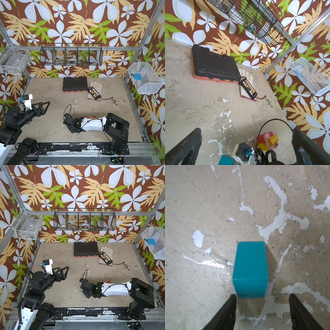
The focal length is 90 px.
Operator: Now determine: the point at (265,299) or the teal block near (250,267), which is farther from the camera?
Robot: The point at (265,299)
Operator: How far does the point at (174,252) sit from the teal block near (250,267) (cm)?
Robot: 8.4 cm
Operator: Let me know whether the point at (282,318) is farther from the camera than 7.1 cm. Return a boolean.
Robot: True
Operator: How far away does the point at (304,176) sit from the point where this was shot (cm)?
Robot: 9.7 cm
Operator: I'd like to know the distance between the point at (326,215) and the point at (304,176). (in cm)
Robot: 4.9 cm
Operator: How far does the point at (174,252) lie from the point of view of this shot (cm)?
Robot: 11.1 cm
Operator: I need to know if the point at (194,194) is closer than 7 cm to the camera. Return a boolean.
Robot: False
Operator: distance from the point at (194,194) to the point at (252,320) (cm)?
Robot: 14.2 cm
